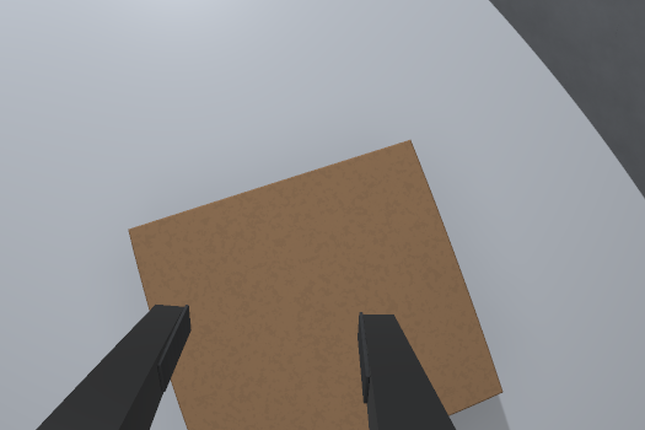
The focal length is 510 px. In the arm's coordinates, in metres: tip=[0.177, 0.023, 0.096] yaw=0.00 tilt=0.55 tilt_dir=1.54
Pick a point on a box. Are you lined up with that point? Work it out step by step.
Box: at (302, 305)
Where the gripper would land: (290, 318)
Error right in the picture: about 0.005 m
Error up in the picture: about 0.006 m
Picture right, in the arm's axes = (cos(yaw), sin(yaw)) = (cos(0.00), sin(0.00)) = (1.000, 0.000)
Picture up, in the arm's axes = (-sin(yaw), cos(yaw)) = (0.000, 1.000)
Move = error right * picture right + error up * picture up = 0.005 * (1.000, 0.000) + 0.006 * (0.000, 1.000) = (0.005, 0.006) m
Target = tip + move = (0.177, 0.023) + (0.005, 0.006) = (0.182, 0.029) m
Distance to move = sqrt(0.005^2 + 0.006^2) = 0.008 m
Lined up (within 0.02 m)? 0.008 < 0.02, so yes
